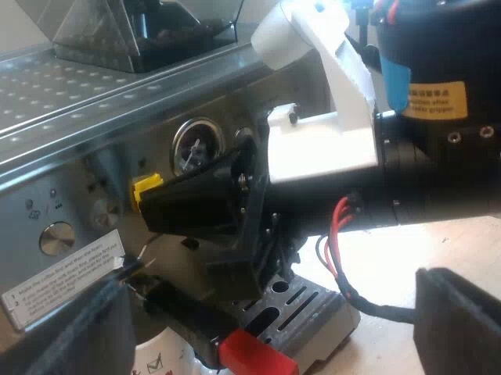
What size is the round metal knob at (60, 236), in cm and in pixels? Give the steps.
Actual span ≈ 1.7 cm
Edge pixels: (40, 245), (73, 232)
Span in the image = sqrt((73 - 40)^2 + (245 - 232)^2) = 35 px
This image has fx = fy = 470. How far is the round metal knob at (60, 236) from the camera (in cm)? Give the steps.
Distance = focal length * actual span / span in the image = 470 * 1.7 / 35 = 22.8 cm
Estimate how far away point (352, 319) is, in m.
0.505
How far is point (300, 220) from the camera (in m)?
0.256
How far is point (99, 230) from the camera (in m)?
0.264
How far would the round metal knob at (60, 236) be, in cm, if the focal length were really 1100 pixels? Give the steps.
Distance = focal length * actual span / span in the image = 1100 * 1.7 / 35 = 53.4 cm
